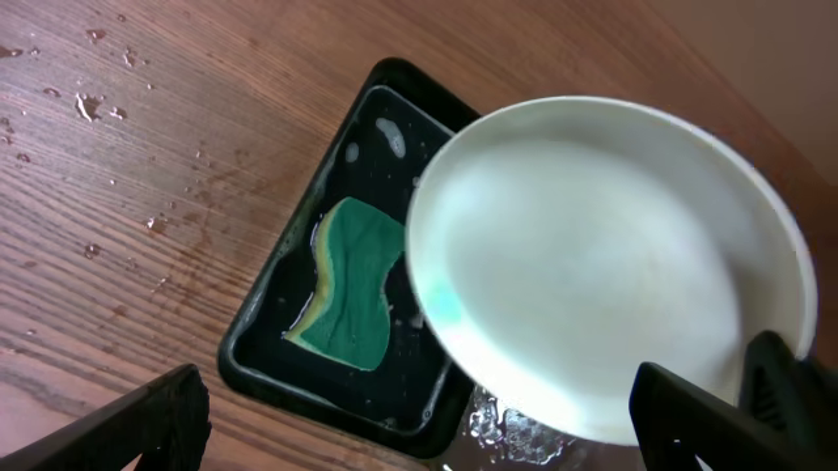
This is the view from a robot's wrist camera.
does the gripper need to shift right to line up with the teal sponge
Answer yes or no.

No

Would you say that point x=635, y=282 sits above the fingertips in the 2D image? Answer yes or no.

Yes

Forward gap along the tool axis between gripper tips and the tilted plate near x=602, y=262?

11.3 centimetres

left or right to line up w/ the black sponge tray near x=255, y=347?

Left

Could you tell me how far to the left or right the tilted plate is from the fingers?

9.1 centimetres right

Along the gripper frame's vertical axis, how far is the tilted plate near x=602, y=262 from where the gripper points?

3.2 centimetres down

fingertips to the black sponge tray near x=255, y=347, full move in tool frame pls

11.8 centimetres left; 13.3 centimetres down; 16.7 centimetres forward

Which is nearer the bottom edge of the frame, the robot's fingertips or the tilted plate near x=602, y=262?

The robot's fingertips

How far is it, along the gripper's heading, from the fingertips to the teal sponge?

19.9 centimetres

